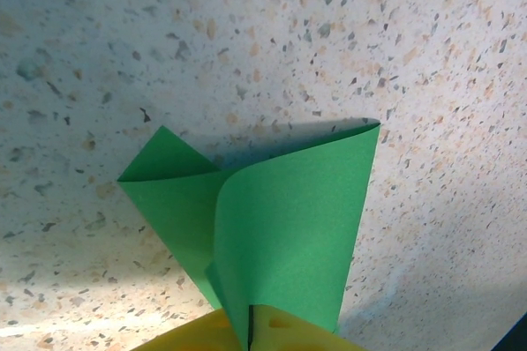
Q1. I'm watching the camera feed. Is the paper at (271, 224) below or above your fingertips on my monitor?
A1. Above.

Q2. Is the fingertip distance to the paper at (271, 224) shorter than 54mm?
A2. Yes.

